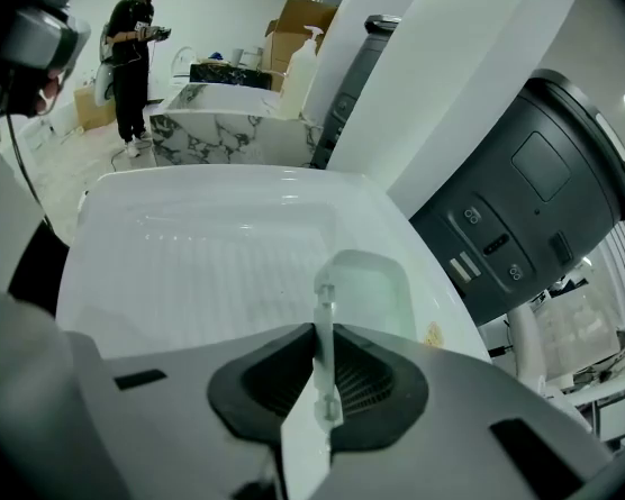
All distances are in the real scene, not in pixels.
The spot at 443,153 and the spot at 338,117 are 0.699 meters apart.
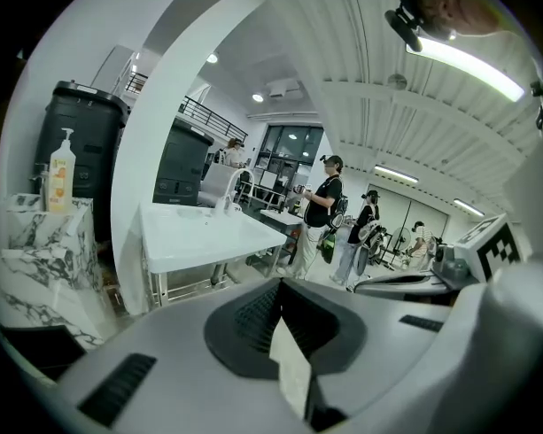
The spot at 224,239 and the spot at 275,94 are 6.038 meters apart.
